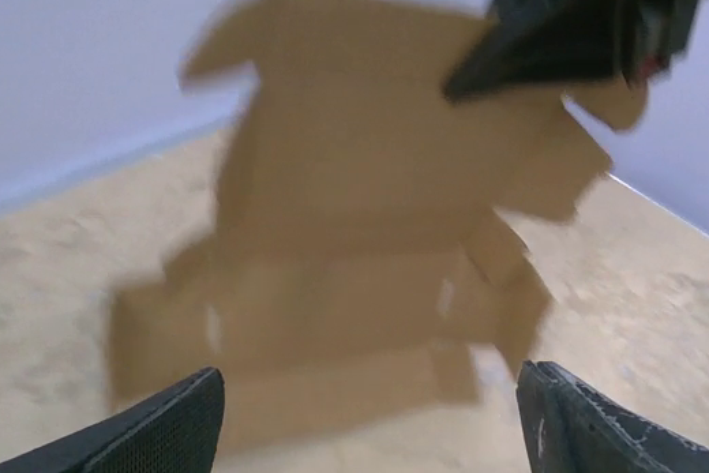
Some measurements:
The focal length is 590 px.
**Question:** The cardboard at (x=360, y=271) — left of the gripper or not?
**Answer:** Yep

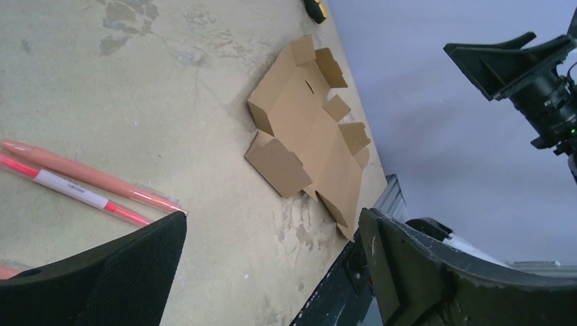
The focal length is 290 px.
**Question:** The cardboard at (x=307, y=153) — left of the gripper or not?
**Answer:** Nope

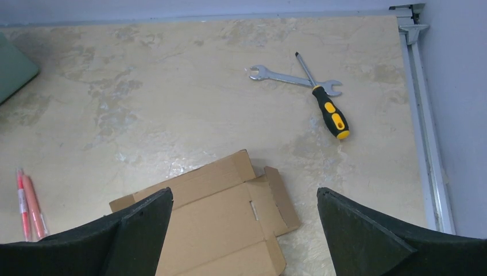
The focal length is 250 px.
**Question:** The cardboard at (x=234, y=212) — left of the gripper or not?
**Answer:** Yep

